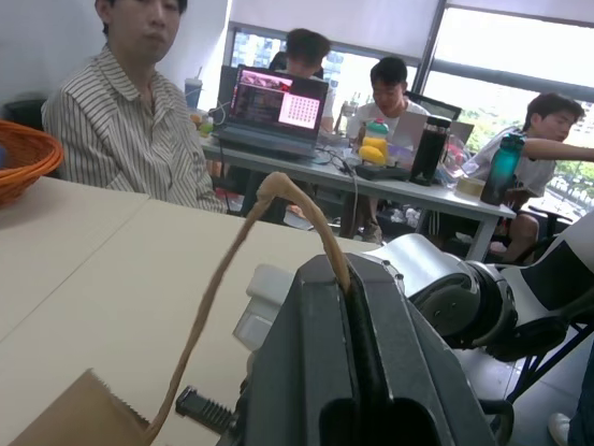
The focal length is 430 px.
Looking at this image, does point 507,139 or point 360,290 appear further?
point 507,139

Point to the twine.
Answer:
(202, 312)

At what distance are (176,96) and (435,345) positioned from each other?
1.063 m

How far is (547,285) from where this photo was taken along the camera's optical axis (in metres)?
0.336

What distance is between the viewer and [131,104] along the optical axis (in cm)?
93.1

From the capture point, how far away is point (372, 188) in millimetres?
1197

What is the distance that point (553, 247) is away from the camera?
345mm

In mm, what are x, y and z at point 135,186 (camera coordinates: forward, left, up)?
(926, 353, 80)

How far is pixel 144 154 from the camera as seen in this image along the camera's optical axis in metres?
0.931

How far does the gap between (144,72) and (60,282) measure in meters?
0.633

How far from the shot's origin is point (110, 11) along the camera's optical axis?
0.902 metres

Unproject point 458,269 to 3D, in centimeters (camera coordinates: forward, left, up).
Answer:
(27.5, -10.4, -3.0)

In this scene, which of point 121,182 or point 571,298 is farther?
point 121,182

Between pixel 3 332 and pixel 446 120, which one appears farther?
pixel 446 120

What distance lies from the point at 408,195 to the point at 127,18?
0.807 meters

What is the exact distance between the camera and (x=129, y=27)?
900 mm

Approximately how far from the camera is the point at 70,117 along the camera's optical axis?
856 mm
